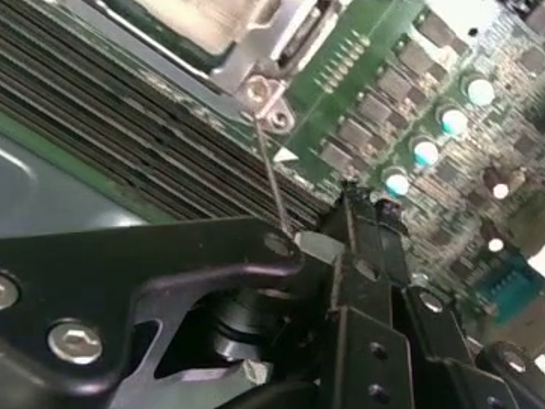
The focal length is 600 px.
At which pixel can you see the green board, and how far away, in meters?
(452, 67), 0.194 meters

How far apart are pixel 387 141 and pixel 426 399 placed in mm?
124

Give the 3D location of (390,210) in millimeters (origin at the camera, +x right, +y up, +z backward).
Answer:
(31, -2, -156)

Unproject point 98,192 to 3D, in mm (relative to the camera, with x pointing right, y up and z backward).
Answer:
(-63, 4, -226)

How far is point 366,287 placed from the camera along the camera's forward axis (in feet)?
0.37

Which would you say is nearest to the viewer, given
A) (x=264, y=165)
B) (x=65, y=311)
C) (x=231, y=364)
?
(x=65, y=311)

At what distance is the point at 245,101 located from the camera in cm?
20.1

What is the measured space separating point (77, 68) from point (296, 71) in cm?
7.1

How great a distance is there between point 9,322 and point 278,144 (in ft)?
0.49

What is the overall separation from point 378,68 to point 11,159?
0.13 meters

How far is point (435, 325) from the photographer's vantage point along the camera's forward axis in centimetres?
11.1

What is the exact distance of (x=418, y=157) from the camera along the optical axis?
20.0 cm

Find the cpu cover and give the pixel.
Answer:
[301, 27]

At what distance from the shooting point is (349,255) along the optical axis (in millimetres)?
122

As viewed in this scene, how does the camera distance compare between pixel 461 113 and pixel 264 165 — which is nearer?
pixel 461 113

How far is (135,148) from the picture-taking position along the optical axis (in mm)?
215

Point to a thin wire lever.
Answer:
(275, 186)

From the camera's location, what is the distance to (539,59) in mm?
190

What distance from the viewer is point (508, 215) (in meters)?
0.22

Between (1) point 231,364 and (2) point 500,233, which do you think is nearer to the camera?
(1) point 231,364
